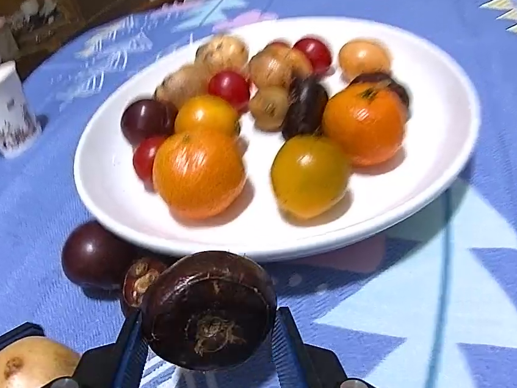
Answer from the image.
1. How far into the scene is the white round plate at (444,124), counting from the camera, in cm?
~18.2 cm
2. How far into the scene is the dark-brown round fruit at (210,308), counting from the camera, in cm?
~10.9 cm
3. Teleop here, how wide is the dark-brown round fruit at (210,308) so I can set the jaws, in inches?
~1.7 in
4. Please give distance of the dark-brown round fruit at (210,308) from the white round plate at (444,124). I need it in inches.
~6.9 in
